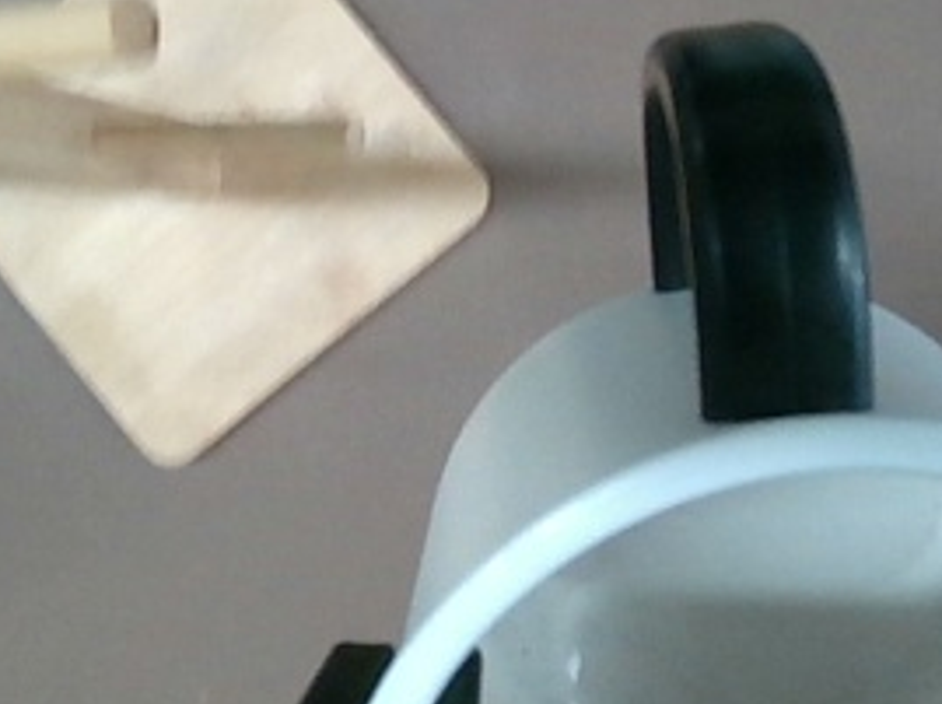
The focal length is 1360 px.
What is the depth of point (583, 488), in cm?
11.5
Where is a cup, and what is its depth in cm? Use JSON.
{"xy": [779, 583], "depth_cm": 18.8}
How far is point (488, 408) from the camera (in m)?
0.16
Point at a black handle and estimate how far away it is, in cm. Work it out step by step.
Location: (754, 197)
Opposite edges: (735, 25), (775, 415)
Apparent span = √((775 - 735)² + (415 - 25)²) = 392 px
Physical span ≈ 3.5 cm
Depth = focal length × physical span / apparent span = 1360 × 3.5 / 392 = 12.1 cm
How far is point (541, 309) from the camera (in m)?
0.49
